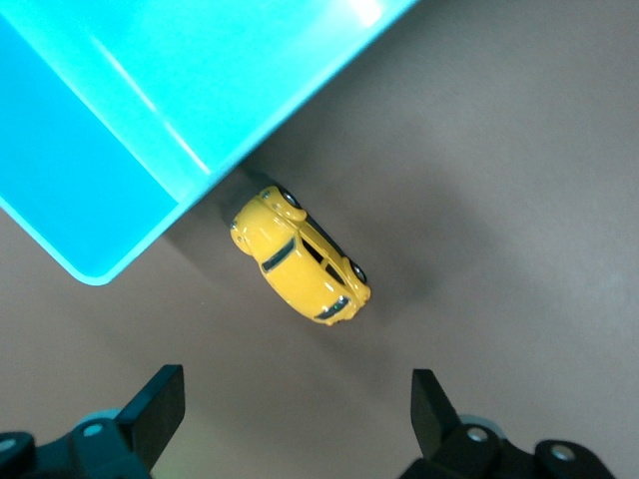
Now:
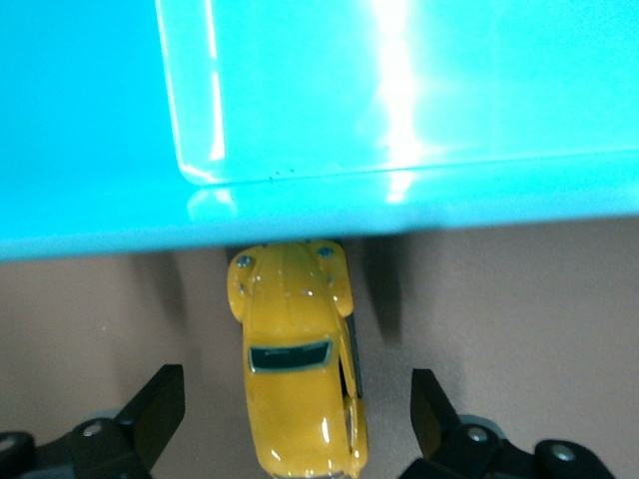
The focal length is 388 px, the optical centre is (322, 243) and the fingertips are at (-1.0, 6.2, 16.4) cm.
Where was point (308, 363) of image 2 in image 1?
[287, 253]
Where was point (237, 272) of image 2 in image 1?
[234, 232]
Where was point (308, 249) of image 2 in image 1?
[258, 199]
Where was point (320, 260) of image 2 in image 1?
[266, 201]
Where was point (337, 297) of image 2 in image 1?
[289, 212]
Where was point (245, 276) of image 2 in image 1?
[239, 232]
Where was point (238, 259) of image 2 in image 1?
[231, 226]
